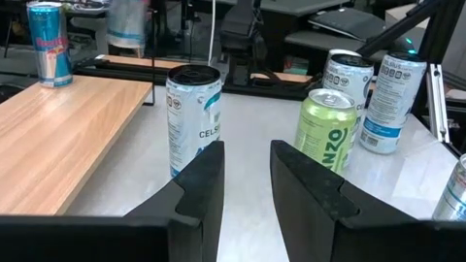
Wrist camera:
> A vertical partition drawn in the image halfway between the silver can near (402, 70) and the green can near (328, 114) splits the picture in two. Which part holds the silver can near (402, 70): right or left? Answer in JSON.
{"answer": "right"}
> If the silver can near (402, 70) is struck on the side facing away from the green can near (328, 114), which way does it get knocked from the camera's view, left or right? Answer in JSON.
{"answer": "left"}
